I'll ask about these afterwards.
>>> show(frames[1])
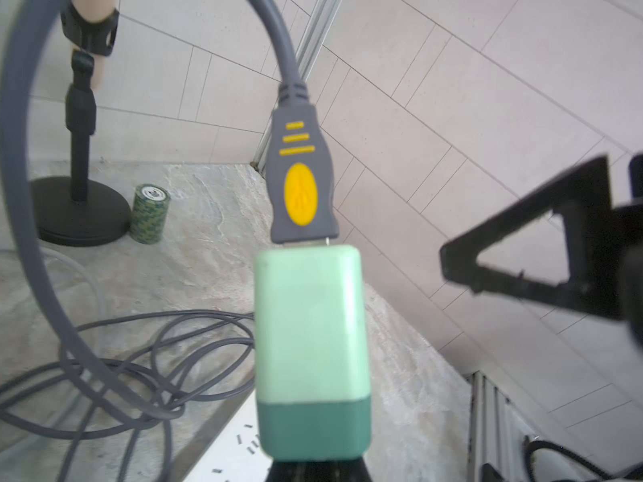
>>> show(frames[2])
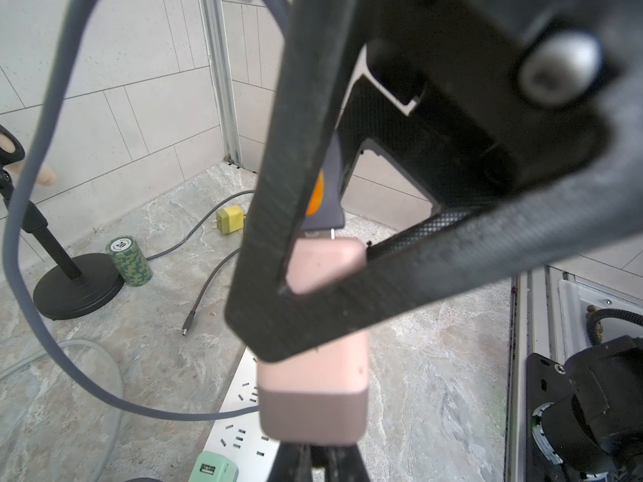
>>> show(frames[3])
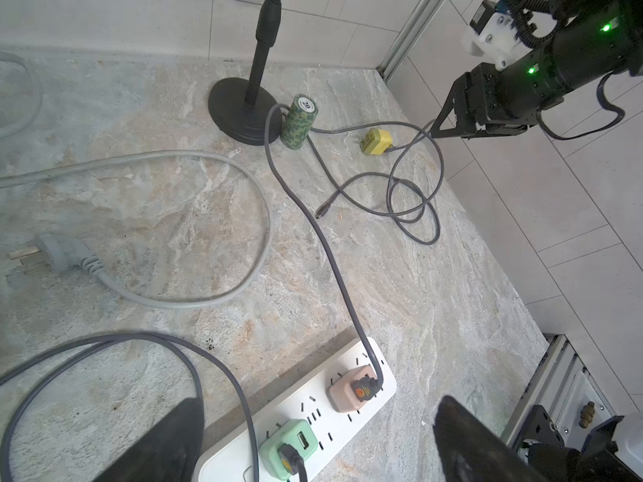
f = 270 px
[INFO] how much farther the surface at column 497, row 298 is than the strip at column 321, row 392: 251 millimeters
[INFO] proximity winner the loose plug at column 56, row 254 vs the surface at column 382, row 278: The loose plug at column 56, row 254
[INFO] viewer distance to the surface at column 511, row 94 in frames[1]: 474 millimeters
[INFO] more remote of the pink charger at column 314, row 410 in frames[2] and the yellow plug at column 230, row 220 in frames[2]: The yellow plug
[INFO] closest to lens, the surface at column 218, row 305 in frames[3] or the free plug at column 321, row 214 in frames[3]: The surface at column 218, row 305 in frames[3]
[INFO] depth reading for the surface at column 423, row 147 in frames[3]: 632 millimeters
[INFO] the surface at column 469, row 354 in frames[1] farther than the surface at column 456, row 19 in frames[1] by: 99 millimeters
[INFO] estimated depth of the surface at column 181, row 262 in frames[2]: 452 millimeters
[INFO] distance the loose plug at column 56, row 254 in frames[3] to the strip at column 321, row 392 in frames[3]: 276 millimeters
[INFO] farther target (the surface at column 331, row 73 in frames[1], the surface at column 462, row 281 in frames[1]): The surface at column 331, row 73 in frames[1]
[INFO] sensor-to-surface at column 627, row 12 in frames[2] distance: 39 millimeters
